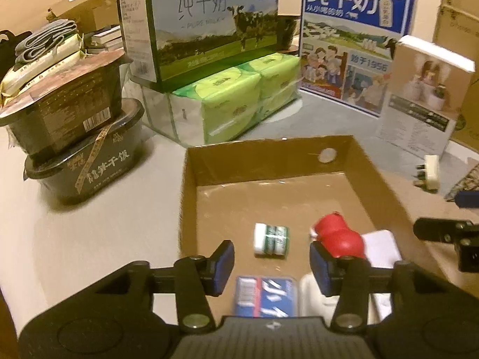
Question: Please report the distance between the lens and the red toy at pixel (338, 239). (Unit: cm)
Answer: It's about 23.6 centimeters away.

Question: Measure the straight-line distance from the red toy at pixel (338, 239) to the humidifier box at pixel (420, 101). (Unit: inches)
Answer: Roughly 11.1 inches in a straight line.

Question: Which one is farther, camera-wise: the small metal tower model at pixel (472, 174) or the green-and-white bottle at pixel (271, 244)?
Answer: The small metal tower model is more distant.

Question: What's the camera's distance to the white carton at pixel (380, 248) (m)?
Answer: Maybe 0.249 meters.

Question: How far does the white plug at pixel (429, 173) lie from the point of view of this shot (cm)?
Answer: 33.0 centimeters from the camera.

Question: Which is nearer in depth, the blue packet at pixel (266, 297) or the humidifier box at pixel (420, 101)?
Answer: The blue packet is the nearer one.

